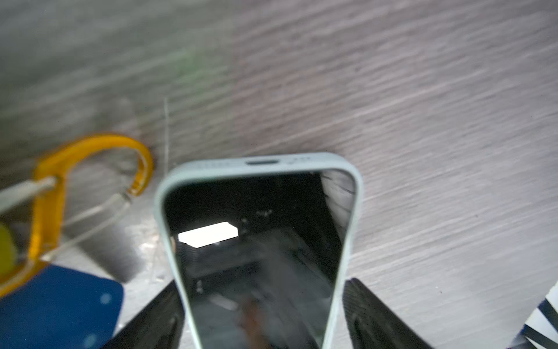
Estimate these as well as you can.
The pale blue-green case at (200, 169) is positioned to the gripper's left.
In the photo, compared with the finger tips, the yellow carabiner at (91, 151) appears higher.
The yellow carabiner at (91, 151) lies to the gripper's left.
